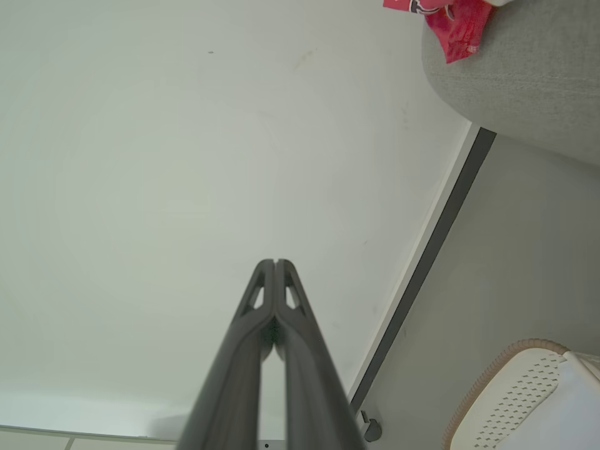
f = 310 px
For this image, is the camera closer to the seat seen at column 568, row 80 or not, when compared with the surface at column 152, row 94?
Yep
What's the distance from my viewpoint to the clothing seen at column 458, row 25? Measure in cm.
24.5cm
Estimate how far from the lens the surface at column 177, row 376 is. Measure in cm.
89.6cm
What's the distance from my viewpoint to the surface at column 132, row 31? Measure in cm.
51.4cm
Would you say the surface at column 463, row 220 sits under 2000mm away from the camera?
Yep
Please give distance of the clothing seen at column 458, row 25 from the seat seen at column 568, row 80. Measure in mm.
90mm
